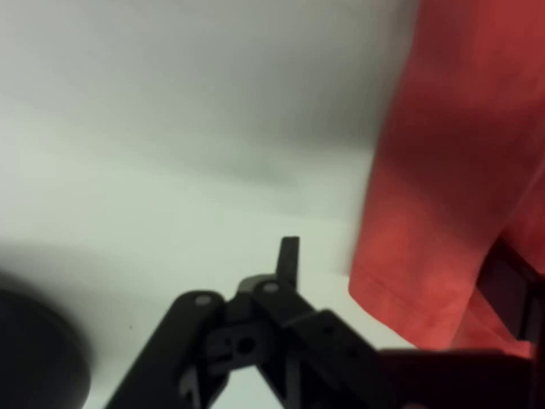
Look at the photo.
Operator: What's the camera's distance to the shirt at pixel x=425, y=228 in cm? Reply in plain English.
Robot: Roughly 15.6 cm from the viewpoint.
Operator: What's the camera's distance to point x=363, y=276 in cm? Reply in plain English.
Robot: Roughly 18.7 cm from the viewpoint.
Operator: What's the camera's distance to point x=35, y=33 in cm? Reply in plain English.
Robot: Roughly 16.2 cm from the viewpoint.
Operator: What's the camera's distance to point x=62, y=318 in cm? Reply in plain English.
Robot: Roughly 24.5 cm from the viewpoint.
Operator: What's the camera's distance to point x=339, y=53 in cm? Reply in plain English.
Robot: Roughly 15.0 cm from the viewpoint.
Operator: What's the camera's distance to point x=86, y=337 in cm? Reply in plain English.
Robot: Roughly 25.2 cm from the viewpoint.
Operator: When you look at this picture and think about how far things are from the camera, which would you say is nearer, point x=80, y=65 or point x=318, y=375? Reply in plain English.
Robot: Point x=318, y=375, I think.
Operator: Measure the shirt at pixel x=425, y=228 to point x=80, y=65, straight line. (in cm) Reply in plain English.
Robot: It comes to 14.6 cm.
